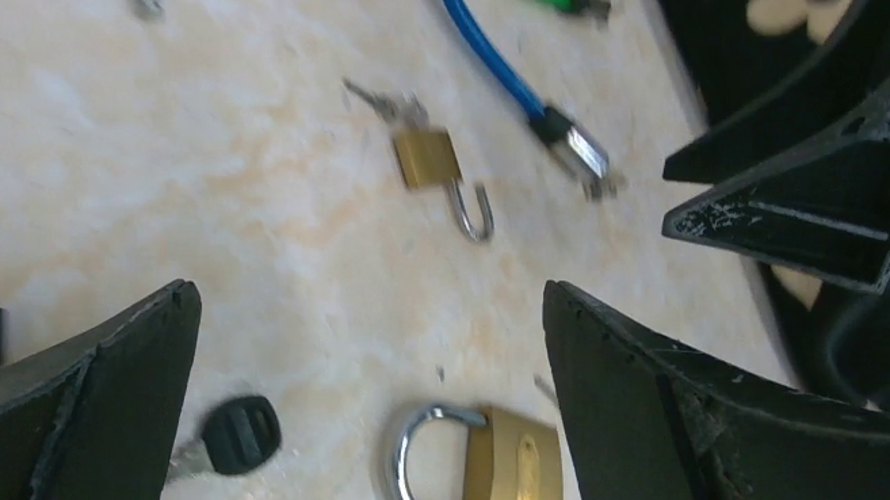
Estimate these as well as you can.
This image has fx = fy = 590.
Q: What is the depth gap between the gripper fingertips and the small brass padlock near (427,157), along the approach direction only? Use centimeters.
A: 14.6
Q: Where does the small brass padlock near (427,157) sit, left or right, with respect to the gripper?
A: right
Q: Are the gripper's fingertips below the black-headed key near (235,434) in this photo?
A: no
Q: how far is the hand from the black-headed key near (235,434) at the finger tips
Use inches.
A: 3.7
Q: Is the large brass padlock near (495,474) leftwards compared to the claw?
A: no
